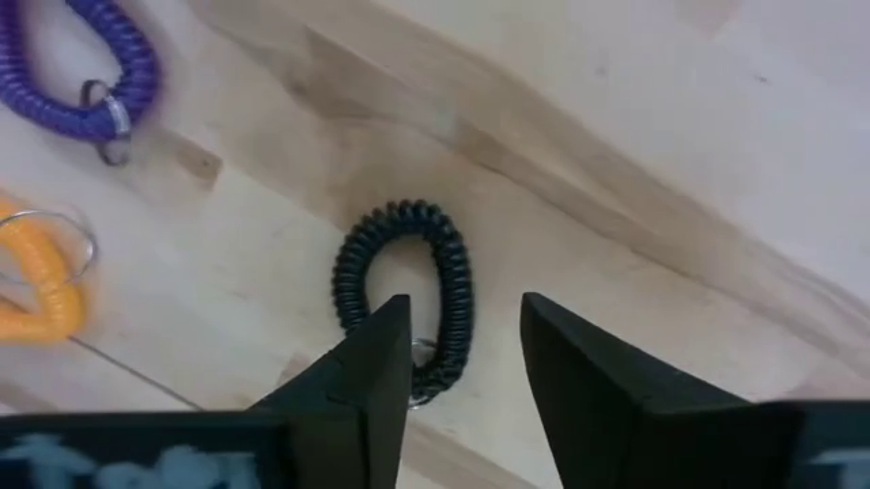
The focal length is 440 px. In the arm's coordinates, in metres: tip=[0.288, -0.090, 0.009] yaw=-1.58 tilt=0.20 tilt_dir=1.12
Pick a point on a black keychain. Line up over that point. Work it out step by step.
Black keychain: at (456, 299)
Where the gripper would land: (482, 287)
Error right in the image ≈ -0.007 m
Error up in the image ≈ -0.003 m
Image right, in the arm's axes = (cos(yaw), sin(yaw)) = (cos(-1.58), sin(-1.58)) = (-0.009, -1.000)
Image up, in the arm's axes = (-sin(yaw), cos(yaw)) = (1.000, -0.009)
Move = error right · image right + error up · image up = -0.007 · (-0.009, -1.000) + (-0.003) · (1.000, -0.009) = (-0.003, 0.007) m
Goal = tip + move = (0.288, -0.090) + (-0.003, 0.007) = (0.285, -0.083) m
Distance to move = √((-0.003)² + 0.007²) = 0.008 m
Lined up already (within 0.02 m)? 0.008 < 0.02, so yes
